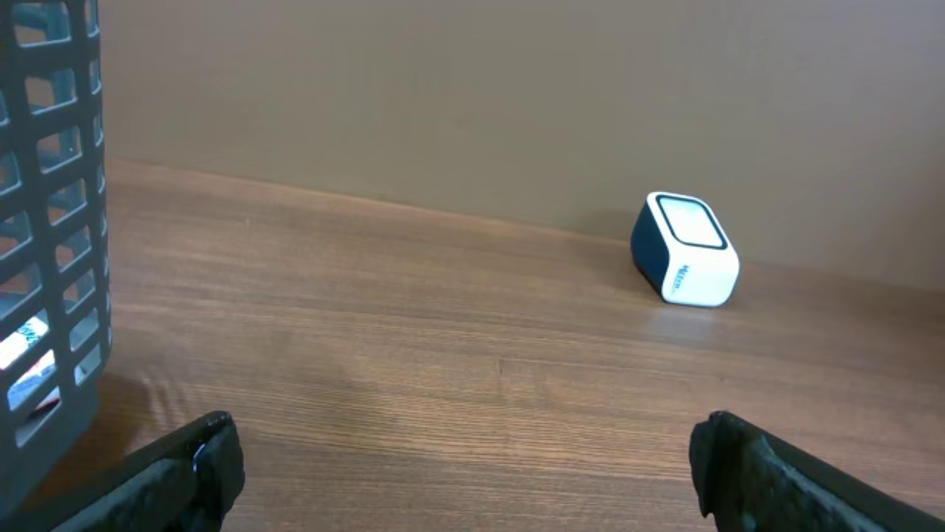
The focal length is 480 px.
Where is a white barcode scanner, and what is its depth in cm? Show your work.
Pixel: (681, 246)
Edge pixels: (630, 241), (737, 259)
Size in the image = √((737 - 630)² + (259 - 241)²) = 109 px
Real size ≈ 12.0 cm
Depth = focal length × real size / size in the image = 480 × 12.0 / 109 = 52.8 cm
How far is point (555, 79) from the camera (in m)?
0.56
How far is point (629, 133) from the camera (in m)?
0.59
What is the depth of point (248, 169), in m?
0.60
